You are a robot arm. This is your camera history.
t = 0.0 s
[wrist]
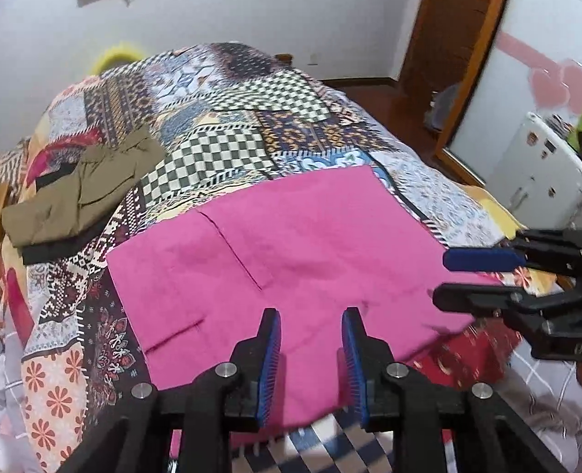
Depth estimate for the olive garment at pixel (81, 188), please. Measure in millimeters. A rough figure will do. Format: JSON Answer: {"estimate_mm": 396}
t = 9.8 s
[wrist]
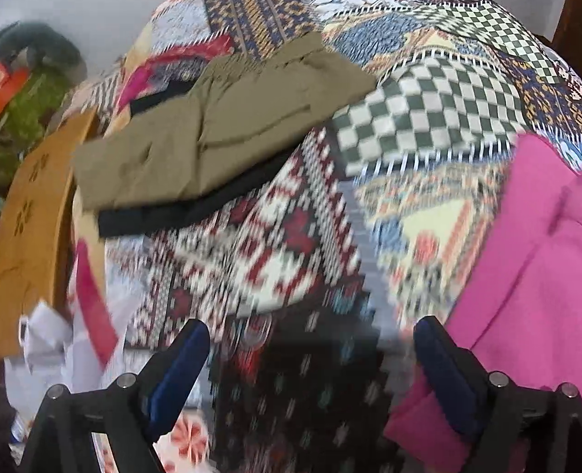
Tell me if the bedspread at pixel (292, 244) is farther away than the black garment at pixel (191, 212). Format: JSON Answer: {"estimate": false}
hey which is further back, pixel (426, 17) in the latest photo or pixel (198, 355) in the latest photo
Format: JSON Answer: {"estimate": "pixel (426, 17) in the latest photo"}
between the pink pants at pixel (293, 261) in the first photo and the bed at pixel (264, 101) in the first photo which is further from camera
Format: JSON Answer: {"estimate": "bed"}
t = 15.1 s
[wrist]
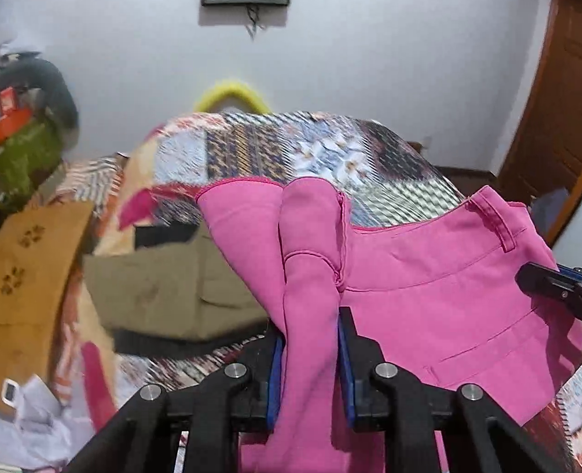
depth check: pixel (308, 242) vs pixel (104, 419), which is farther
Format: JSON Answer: {"estimate": "pixel (104, 419)"}
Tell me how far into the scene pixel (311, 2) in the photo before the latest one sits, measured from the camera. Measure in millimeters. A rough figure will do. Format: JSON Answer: {"estimate_mm": 392}
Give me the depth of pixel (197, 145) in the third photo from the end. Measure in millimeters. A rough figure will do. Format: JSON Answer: {"estimate_mm": 384}
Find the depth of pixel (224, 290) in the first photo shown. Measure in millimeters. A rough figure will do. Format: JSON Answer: {"estimate_mm": 206}
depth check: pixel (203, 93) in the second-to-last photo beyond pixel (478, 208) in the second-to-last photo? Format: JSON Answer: {"estimate": true}
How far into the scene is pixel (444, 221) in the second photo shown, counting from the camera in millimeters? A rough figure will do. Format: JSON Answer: {"estimate_mm": 133}
